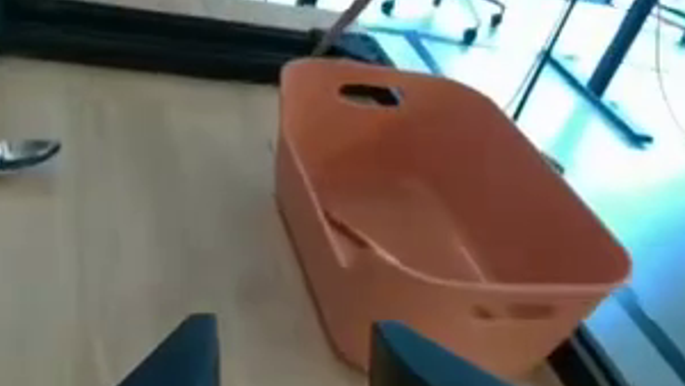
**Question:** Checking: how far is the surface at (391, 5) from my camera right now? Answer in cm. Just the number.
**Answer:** 353.4

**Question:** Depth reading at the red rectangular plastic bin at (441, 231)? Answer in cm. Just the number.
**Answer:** 49.1

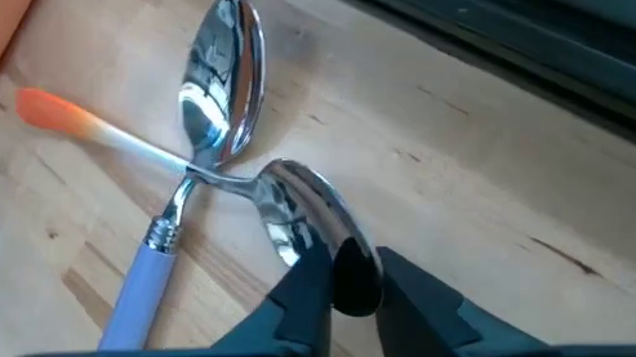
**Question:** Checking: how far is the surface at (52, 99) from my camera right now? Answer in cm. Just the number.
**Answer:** 17.1

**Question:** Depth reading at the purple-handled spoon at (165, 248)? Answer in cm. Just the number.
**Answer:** 13.8

